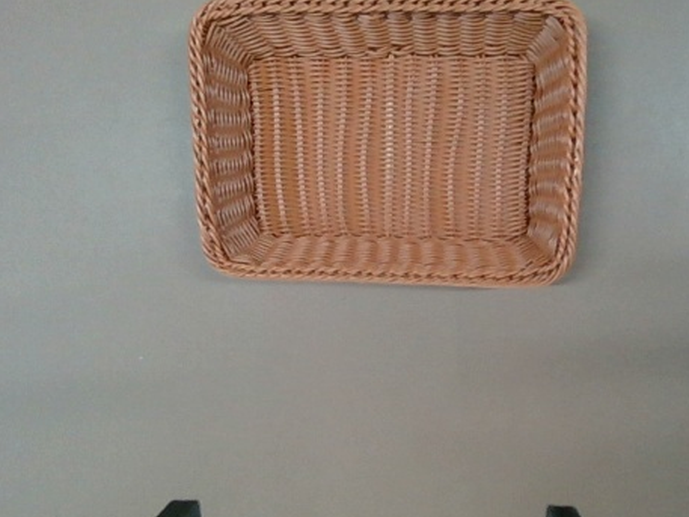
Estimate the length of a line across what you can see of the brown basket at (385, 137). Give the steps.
Actual size ≈ 34.4 cm
Edge pixels: (195, 140), (581, 140)
Size in pixels = 581 − 195 = 386 px
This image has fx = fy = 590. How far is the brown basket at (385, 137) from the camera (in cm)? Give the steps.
Distance from the camera = focal length × actual size ÷ size in pixels = 590 × 34.4 ÷ 386 = 52.6 cm
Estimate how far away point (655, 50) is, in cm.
53.9
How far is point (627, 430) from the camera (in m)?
0.61
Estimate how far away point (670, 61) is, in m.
0.54
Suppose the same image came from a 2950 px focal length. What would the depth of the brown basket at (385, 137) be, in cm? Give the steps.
Distance from the camera = focal length × actual size ÷ size in pixels = 2950 × 34.4 ÷ 386 = 262.9 cm
